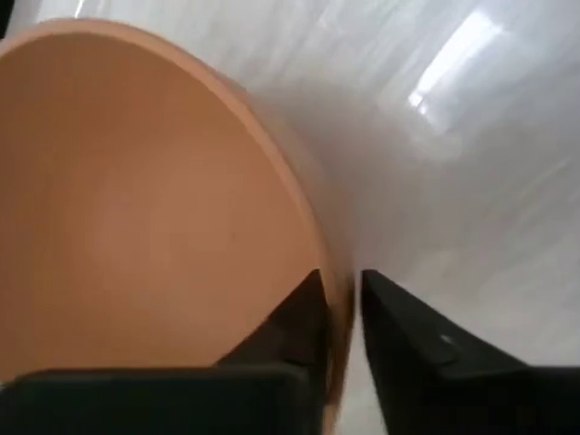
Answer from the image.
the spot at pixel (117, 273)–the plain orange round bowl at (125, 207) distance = 3 cm
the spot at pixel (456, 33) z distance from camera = 13 cm
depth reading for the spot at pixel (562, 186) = 13 cm
